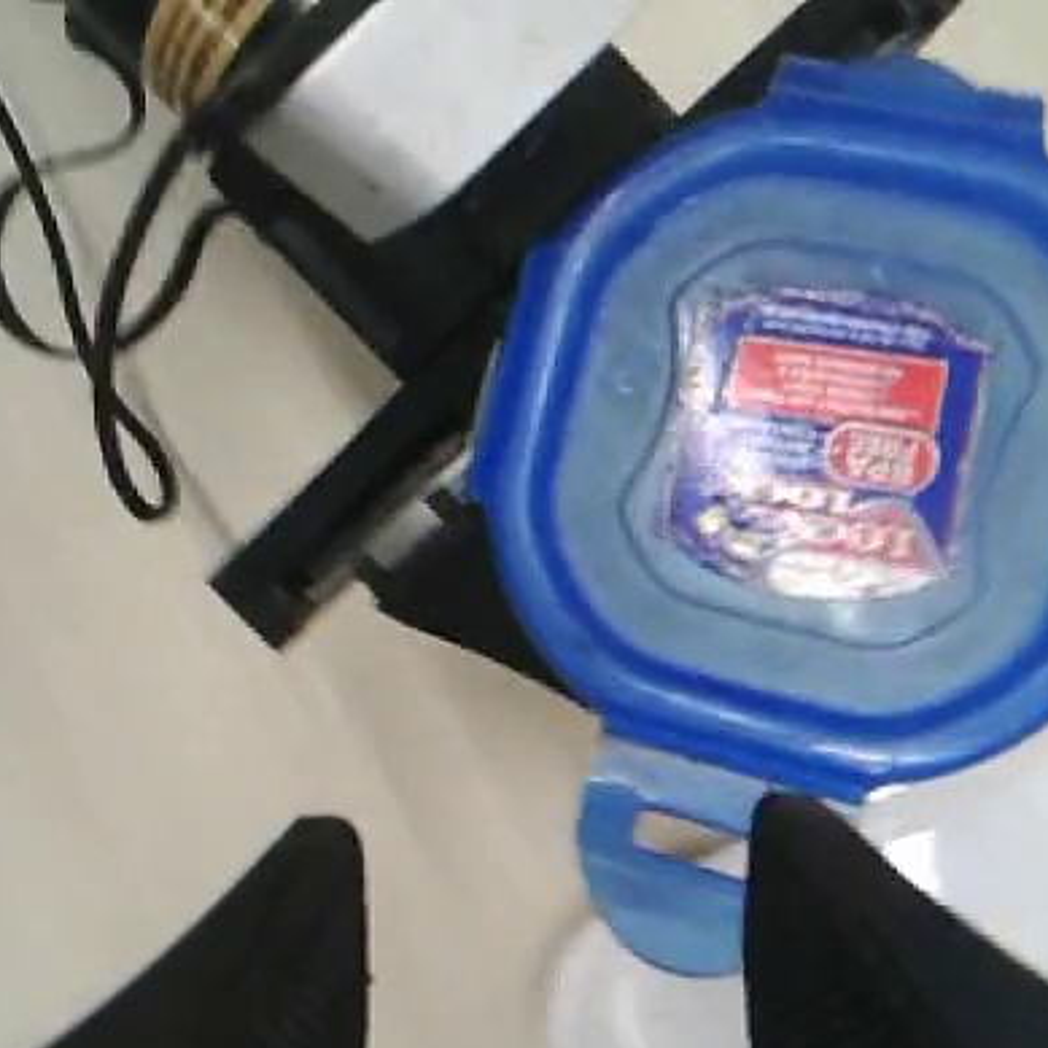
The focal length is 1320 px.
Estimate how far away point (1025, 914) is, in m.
0.341
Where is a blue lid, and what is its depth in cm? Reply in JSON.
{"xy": [841, 416], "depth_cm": 16.9}
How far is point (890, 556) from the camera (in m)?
0.168
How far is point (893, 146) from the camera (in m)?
0.168
